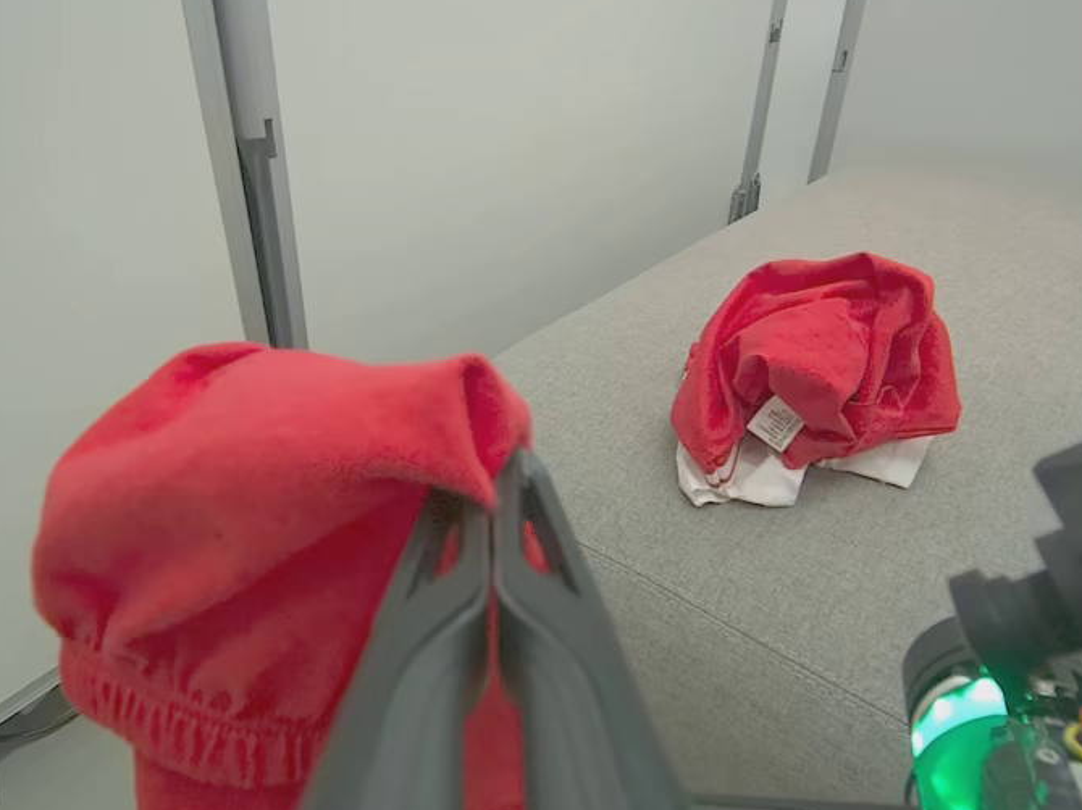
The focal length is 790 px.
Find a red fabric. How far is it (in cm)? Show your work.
Position in the image: (822, 336)
Endpoints: (683, 381), (946, 338)
Apparent span = √((946 − 683)² + (381 − 338)²) = 266 px
Real span ≈ 15.4 cm
Depth = focal length × real span / apparent span = 790 × 15.4 / 266 = 45.7 cm
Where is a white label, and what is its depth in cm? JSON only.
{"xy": [779, 421], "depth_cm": 46.0}
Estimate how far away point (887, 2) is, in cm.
125.3
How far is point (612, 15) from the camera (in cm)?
101.1
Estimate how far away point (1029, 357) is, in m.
0.597
